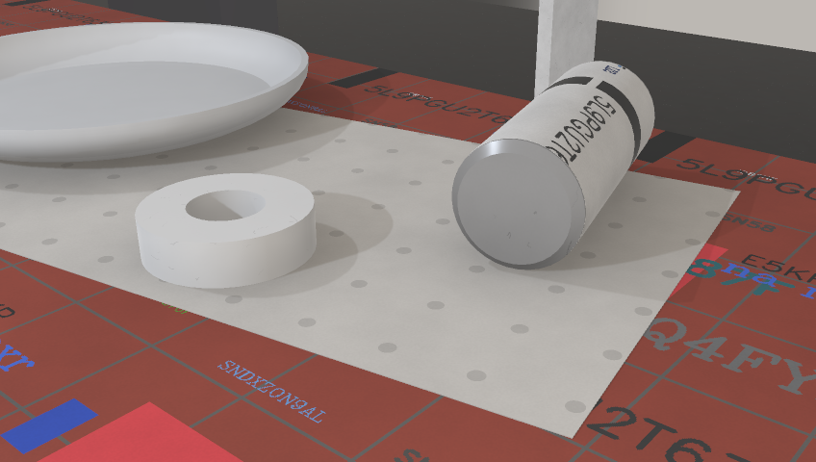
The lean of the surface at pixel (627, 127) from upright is 25°.
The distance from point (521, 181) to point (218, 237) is 11.4 centimeters.
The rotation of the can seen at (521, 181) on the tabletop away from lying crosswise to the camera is 65°.
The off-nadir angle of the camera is 65°.
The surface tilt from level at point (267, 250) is 90°.
